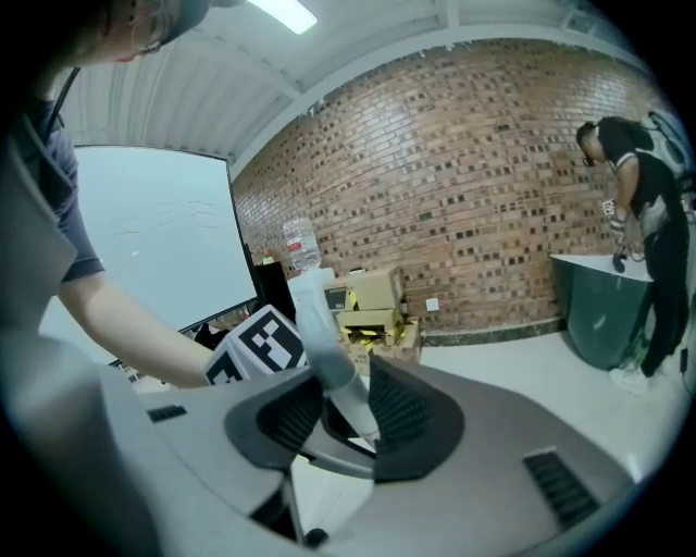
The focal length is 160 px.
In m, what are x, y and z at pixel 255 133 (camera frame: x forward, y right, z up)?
(1.529, -1.162, 1.808)

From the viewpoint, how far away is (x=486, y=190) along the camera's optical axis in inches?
30.91

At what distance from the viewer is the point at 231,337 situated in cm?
9.7

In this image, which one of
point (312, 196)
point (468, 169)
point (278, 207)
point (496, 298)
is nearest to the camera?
point (468, 169)

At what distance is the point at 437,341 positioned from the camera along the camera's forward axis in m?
1.16

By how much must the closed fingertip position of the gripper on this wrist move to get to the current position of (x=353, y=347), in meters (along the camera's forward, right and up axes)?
(0.970, 0.059, -0.446)

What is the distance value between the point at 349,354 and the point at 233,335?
45.10 inches

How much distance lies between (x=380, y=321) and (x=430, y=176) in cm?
100.0

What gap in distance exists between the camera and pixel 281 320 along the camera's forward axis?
0.489ft

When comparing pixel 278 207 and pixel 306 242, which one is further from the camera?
pixel 278 207

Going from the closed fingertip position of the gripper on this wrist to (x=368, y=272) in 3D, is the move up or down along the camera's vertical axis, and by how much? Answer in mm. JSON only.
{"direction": "up", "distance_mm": 74}

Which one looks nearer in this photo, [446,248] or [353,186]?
[446,248]

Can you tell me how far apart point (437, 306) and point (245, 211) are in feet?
8.08

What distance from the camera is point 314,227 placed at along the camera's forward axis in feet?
4.80

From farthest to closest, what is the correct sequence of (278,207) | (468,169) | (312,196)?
(278,207) → (312,196) → (468,169)

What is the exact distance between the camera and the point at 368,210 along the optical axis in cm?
119.6

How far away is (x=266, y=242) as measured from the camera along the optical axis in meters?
1.84

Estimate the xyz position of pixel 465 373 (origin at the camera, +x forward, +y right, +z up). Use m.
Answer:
(0.824, 0.770, -0.634)

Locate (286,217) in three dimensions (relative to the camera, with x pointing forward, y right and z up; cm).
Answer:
(159.6, -62.2, 60.7)

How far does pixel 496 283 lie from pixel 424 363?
0.76 metres

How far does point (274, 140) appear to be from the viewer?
1.42 meters

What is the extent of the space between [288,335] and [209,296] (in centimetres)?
74.1

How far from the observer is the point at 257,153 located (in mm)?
1588

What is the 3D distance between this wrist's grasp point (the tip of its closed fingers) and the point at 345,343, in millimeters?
1080

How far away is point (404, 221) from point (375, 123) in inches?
31.39

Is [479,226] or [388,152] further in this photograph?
[388,152]

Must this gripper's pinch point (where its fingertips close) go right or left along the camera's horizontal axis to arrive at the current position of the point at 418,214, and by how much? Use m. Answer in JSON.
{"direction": "right", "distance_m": 0.501}
